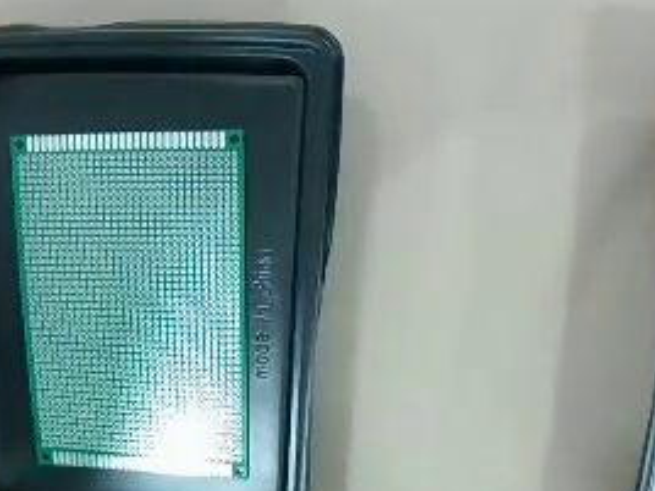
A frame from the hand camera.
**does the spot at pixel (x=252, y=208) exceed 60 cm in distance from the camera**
Nope.

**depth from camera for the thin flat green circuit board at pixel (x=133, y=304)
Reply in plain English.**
Close to 28.9 cm.

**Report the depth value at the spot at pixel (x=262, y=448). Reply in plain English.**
Somewhere near 29.4 cm.

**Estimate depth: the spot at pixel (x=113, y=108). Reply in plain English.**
Approximately 27.8 cm.

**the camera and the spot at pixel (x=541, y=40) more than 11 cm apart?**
Yep.

